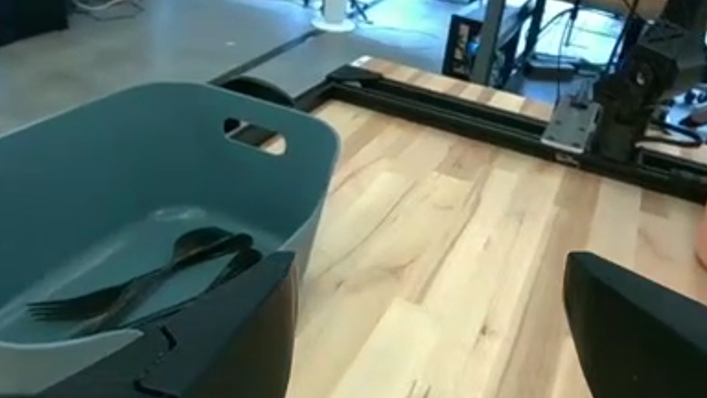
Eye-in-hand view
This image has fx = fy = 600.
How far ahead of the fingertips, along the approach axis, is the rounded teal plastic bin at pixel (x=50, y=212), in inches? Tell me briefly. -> 11.2 inches or so.
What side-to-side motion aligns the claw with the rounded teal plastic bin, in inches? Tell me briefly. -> It comes to 9.5 inches to the left.
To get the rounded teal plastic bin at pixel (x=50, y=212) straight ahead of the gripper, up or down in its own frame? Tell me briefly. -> It's down.
